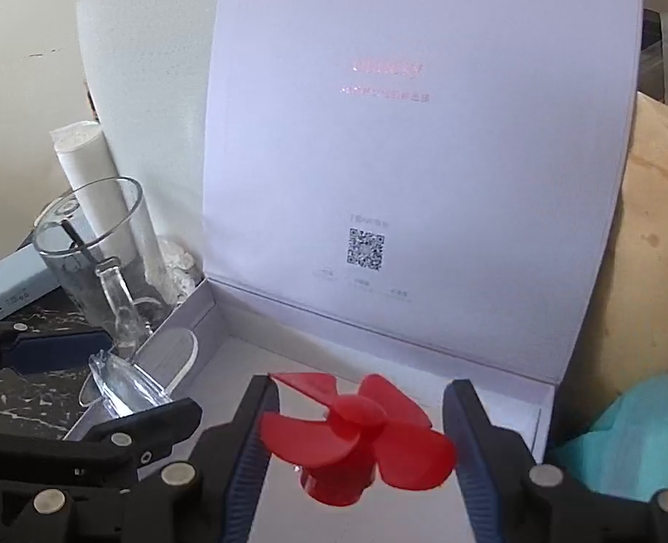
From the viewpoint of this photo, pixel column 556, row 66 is 15.7cm away.
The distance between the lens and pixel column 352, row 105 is 20.5cm.
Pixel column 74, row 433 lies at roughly 20.6cm from the camera.
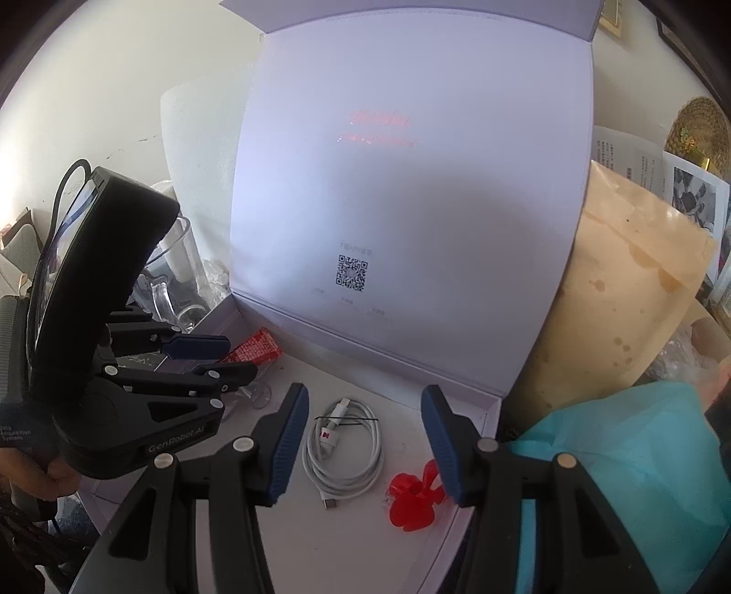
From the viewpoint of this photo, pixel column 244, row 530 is 4.2cm away.
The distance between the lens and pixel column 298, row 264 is 17.9cm.
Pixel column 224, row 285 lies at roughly 27.3cm from the camera.
